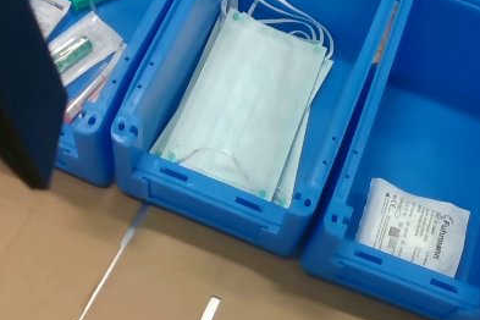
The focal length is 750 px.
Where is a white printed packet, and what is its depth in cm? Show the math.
Pixel: (421, 230)
Opposite edges: (364, 209), (464, 245)
Size in the image = √((464 - 364)² + (245 - 209)²) = 106 px
Physical size ≈ 8.6 cm
Depth = focal length · physical size / size in the image = 750 · 8.6 / 106 = 60.8 cm
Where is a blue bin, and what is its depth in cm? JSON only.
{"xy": [465, 120], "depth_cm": 69.5}
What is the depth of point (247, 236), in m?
0.589
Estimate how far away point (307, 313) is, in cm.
58.7
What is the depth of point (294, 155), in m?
0.639
